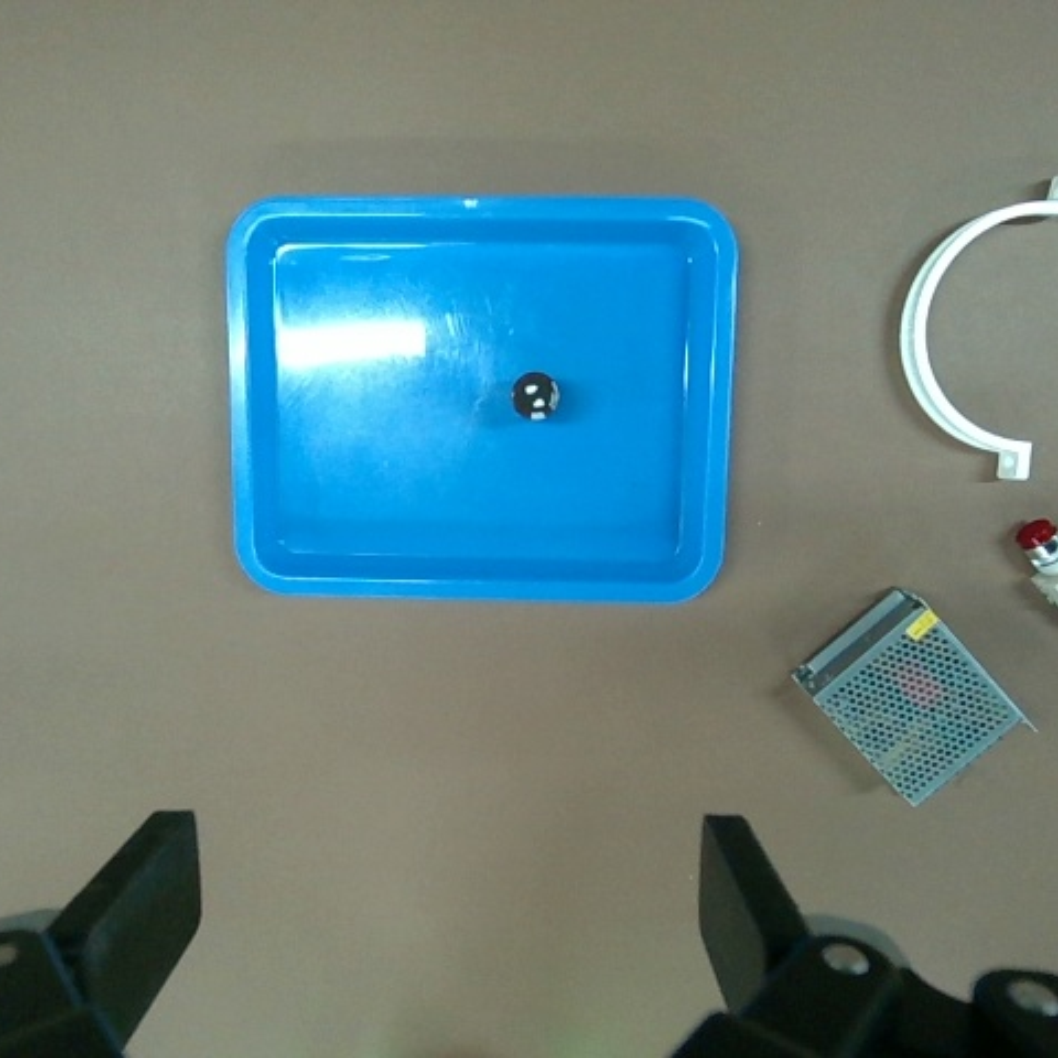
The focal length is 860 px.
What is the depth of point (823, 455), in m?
0.594
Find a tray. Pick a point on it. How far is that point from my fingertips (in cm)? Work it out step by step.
Where the fingertips would meet: at (449, 861), depth ≈ 16.4 cm
Tray: at (364, 474), depth ≈ 60.5 cm
Ahead = object depth - fingertip depth = 60.5 - 16.4 = 44.1 cm
Right of the fingertips ≈ -8.7 cm
Down from the fingertips ≈ -10.7 cm
Straight-line distance = sqrt(ahead^2 + right^2 + down^2) = sqrt(44.1^2 + (-8.7)^2 + (-10.7)^2) = 46.2 cm
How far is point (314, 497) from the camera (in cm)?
60.8
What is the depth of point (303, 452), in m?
0.604
